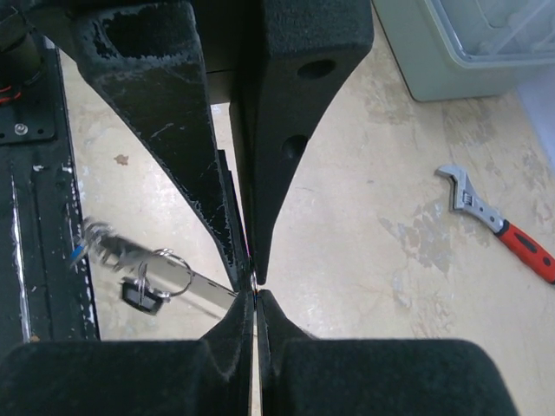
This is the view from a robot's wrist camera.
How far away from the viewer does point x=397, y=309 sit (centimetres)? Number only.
48
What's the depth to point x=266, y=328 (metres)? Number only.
0.10
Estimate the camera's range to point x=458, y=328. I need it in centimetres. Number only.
49
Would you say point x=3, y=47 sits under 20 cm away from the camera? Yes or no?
No.
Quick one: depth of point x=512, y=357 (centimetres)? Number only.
50
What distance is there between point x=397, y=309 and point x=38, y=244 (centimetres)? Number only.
43
